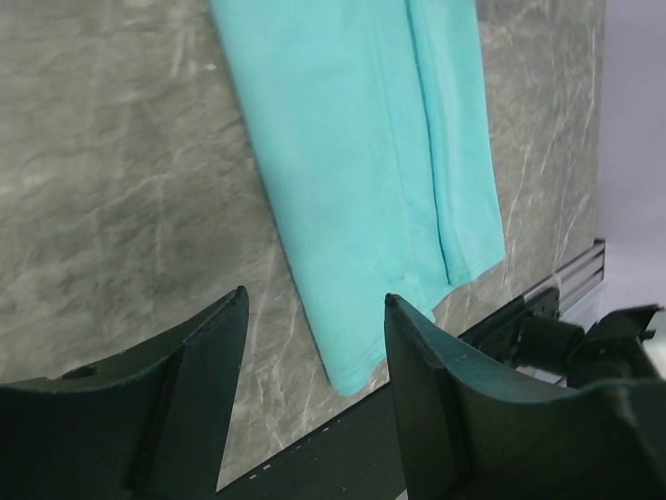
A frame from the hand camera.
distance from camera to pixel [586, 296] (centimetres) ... 64.3
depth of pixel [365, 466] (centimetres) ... 34.7
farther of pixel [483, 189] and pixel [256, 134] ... pixel [483, 189]
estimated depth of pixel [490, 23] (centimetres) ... 38.2
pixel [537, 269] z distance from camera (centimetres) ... 51.6
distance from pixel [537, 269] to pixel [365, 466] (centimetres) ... 33.1
